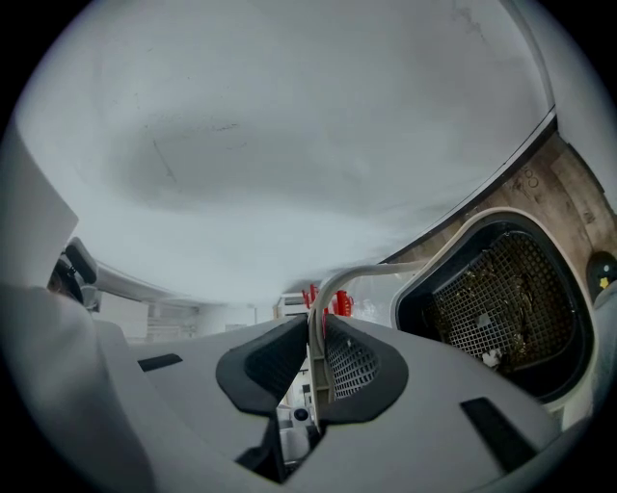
Identify whichever of the point at (x=402, y=184) and the point at (x=314, y=116) lies farther from the camera. point at (x=402, y=184)
Identify whichever of the point at (x=357, y=158) and the point at (x=242, y=223) lies farther from the camera. point at (x=242, y=223)
Identify whichever of the point at (x=178, y=238) and the point at (x=275, y=183) lies farther from the camera. point at (x=178, y=238)
From the camera, how far is the point at (x=192, y=175), in cm? Just the number. 17.9
What is the distance between the point at (x=402, y=184) and the point at (x=178, y=238), measured point to point, in cm? Just the number. 58.8
